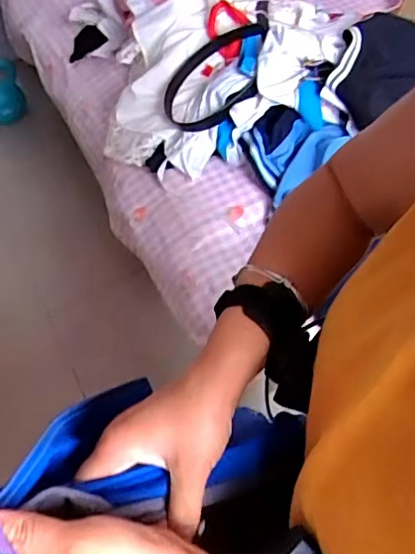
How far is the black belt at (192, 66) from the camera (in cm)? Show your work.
Edges: (164, 113), (268, 27)
True span ≈ 28.9 cm
Span in pixels = √((268 - 164)² + (113 - 27)²) = 135 px
Focal length ≈ 560 px
Distance = focal length × true span / span in pixels = 560 × 28.9 / 135 = 119.9 cm
